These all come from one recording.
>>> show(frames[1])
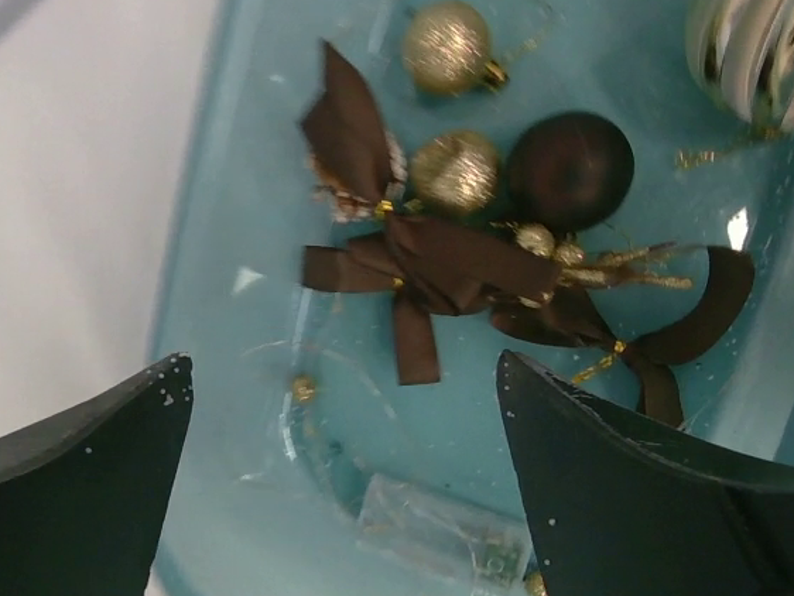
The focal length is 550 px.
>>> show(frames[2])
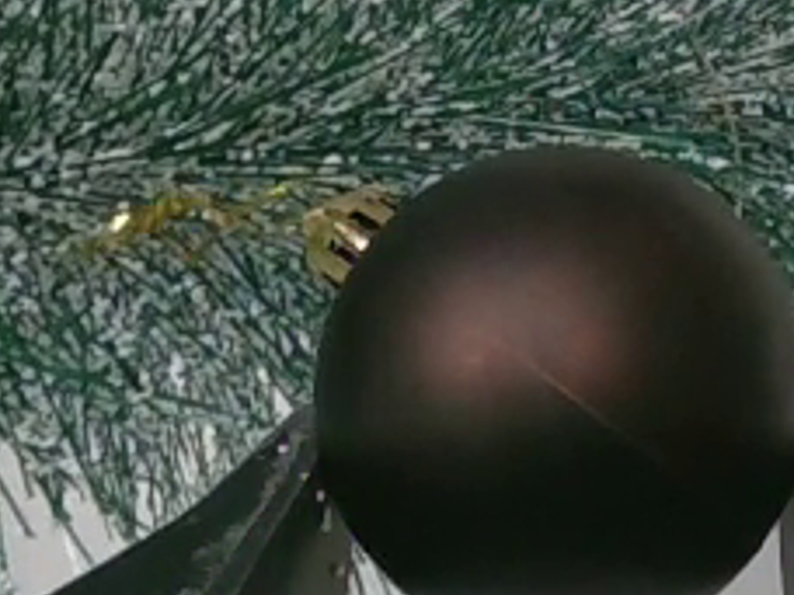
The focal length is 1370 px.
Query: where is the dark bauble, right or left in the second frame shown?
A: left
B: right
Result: B
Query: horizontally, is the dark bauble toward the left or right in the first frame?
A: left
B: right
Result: B
